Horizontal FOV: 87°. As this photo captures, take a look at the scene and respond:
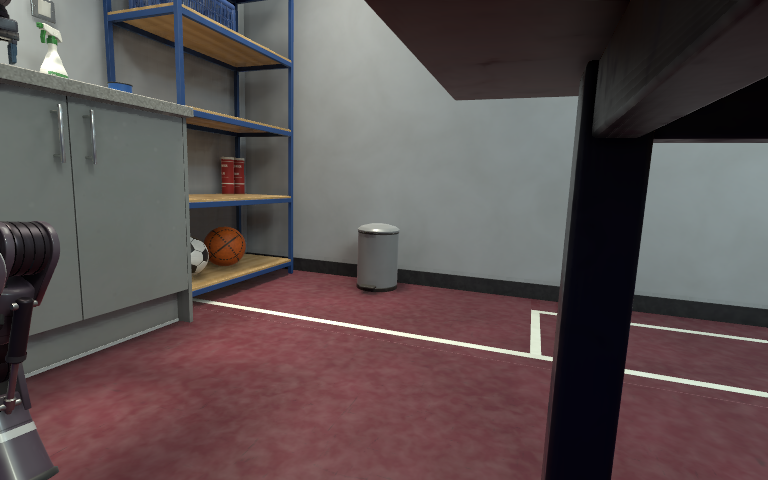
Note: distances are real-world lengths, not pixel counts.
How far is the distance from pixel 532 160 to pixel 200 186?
1.99 metres

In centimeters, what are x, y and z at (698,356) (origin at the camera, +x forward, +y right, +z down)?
(159.2, 123.7, 45.8)

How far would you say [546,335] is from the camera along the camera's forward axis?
176.2 centimetres

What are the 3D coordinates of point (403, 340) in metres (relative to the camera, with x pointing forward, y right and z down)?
(1.652, 0.080, 0.410)

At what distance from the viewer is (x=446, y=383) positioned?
130.8 centimetres

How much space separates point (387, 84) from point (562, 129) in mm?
1048

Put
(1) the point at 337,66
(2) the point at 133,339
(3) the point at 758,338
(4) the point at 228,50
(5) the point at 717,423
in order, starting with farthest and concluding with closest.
(1) the point at 337,66 → (4) the point at 228,50 → (3) the point at 758,338 → (2) the point at 133,339 → (5) the point at 717,423

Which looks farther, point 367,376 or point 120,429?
point 367,376

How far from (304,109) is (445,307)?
1595mm

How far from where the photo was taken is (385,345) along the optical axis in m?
1.59

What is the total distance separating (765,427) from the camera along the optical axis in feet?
3.68

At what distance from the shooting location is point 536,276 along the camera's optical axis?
2.31 metres

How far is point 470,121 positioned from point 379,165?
611 mm

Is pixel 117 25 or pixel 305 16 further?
pixel 305 16

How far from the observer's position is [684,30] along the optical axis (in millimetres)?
71

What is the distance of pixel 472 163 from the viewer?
7.742ft

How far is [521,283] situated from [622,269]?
89.45 inches

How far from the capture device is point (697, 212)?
201.3 centimetres

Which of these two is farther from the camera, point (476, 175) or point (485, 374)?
point (476, 175)

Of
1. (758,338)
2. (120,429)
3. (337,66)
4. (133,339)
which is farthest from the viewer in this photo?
(337,66)

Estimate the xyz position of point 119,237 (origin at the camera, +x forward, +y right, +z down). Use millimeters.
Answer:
(1433, -936, -9)

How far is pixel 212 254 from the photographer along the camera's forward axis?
91.99 inches

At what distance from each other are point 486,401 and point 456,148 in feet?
5.12
